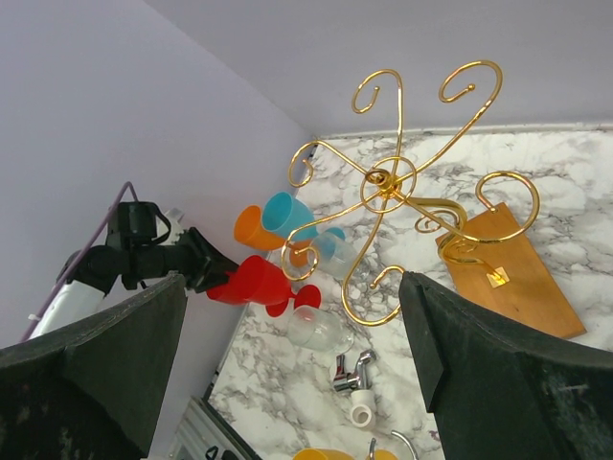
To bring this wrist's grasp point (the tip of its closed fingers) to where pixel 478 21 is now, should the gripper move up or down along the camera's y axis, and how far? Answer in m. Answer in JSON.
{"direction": "up", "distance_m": 0.296}

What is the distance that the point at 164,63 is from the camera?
0.762 m

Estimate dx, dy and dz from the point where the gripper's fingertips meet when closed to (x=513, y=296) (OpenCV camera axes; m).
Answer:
(0.288, 0.069, 0.365)

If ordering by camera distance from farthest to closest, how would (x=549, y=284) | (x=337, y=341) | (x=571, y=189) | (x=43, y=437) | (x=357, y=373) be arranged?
1. (x=337, y=341)
2. (x=357, y=373)
3. (x=571, y=189)
4. (x=549, y=284)
5. (x=43, y=437)

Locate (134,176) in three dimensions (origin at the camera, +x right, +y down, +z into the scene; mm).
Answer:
(-355, -113, 757)

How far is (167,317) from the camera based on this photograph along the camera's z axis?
129mm

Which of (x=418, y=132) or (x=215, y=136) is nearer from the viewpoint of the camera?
(x=418, y=132)

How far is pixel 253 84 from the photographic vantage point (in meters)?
0.892

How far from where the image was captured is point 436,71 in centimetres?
60.7

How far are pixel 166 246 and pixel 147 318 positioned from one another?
1.765 feet

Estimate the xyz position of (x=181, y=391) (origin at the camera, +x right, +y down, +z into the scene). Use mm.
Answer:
(-311, 386, 906)

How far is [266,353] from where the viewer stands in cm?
81.9

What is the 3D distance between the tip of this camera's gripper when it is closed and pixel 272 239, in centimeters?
61.4

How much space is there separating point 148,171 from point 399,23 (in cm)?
54.8

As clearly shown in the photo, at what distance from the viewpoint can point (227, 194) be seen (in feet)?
2.951

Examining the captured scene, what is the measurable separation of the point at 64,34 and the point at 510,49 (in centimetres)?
72.2

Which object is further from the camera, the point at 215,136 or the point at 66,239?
the point at 215,136

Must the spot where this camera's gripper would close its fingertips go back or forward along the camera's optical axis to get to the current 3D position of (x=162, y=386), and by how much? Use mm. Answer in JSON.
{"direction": "back", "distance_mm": 25}

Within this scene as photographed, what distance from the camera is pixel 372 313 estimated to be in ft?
2.231

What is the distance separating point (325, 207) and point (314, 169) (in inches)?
5.32

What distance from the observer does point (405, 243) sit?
2.264ft

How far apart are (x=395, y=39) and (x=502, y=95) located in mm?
195

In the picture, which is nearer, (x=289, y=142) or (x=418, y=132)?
(x=418, y=132)

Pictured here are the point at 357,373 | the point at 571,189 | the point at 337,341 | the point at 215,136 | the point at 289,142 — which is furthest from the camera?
the point at 289,142

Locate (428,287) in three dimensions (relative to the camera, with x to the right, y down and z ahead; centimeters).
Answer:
(3.9, 1.8, 12.2)

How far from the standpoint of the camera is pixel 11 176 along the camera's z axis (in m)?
0.629

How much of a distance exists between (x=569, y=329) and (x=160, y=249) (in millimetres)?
584
